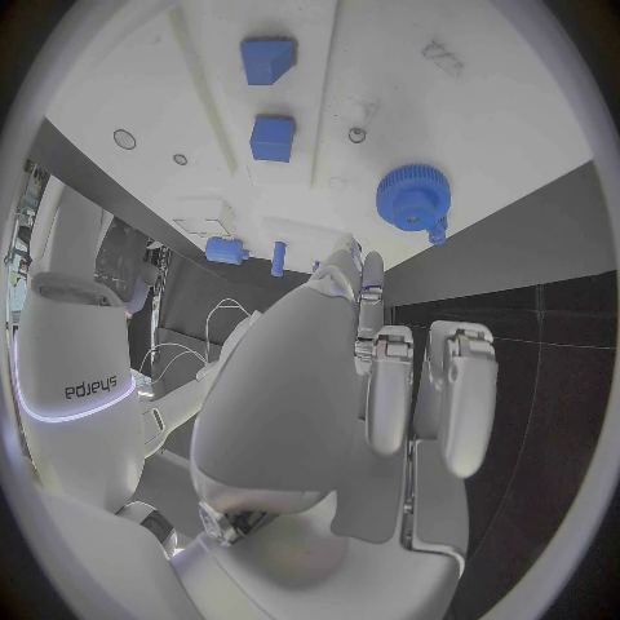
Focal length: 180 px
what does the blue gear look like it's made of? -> probably plastic
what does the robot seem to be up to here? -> it seems to be handling or assembling some blue parts on a white work surface.
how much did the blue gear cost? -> i can't tell its price from a photo.
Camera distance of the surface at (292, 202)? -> 6.4 inches
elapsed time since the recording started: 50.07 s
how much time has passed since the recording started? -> 50.07 seconds have passed since the recording started.
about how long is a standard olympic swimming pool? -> an olympic swimming pool is 50 metres long.
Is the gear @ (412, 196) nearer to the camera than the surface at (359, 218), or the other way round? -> The gear @ (412, 196)
